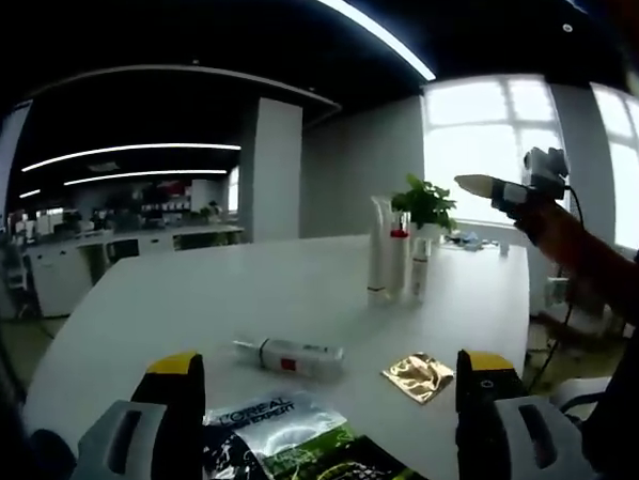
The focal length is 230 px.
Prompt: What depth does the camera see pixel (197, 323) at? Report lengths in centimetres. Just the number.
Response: 29

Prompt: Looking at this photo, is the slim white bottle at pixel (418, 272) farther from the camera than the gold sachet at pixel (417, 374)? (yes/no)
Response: Yes.

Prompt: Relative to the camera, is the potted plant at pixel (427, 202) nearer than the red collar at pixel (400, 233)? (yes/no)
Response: No.

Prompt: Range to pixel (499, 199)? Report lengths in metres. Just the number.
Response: 0.21

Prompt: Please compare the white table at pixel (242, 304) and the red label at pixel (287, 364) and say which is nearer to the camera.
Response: red label

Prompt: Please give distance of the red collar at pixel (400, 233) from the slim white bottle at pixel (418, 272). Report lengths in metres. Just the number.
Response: 0.08

